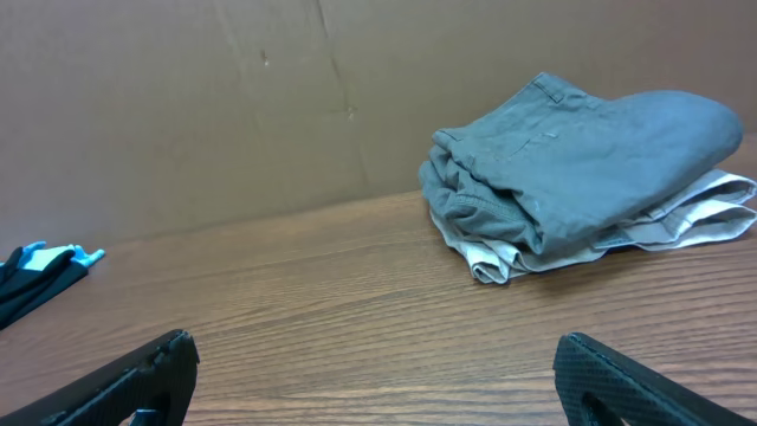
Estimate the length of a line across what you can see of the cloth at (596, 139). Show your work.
True span: about 28.6 cm
Endpoints: (445, 220), (687, 92)
Span in the image = sqrt((687 - 445)^2 + (220 - 92)^2) = 274 px
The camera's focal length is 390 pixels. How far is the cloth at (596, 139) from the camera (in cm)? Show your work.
Distance = focal length * true span / span in the image = 390 * 28.6 / 274 = 40.7 cm
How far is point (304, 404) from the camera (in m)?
0.309
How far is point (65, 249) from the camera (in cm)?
67.9
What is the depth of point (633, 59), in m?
0.546
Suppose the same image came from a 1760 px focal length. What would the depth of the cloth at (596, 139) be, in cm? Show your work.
Distance = focal length * true span / span in the image = 1760 * 28.6 / 274 = 183.7 cm
